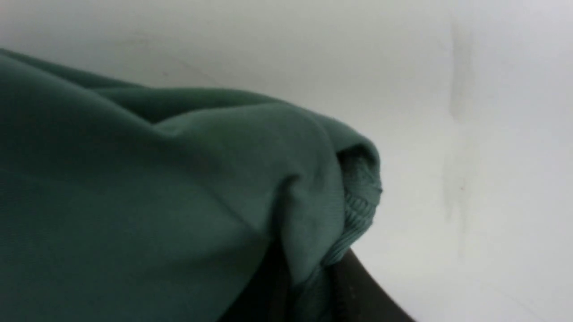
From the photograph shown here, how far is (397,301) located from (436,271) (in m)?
0.016

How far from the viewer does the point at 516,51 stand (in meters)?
0.100

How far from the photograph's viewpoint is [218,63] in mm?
105

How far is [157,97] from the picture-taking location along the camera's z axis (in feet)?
0.362

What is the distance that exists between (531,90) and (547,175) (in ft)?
0.082

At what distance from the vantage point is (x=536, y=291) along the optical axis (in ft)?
0.415

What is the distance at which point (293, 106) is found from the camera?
0.358 feet

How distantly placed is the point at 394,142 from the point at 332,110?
0.019 meters

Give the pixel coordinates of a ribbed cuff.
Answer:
(358, 201)

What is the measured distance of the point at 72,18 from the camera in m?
0.103

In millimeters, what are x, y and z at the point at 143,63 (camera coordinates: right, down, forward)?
(-39, -27, 106)

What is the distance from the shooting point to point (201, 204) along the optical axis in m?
0.116

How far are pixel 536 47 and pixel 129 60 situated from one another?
0.102 m

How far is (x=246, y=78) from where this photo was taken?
0.348ft

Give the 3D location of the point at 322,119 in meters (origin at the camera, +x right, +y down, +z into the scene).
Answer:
(0.007, -0.013, 0.109)
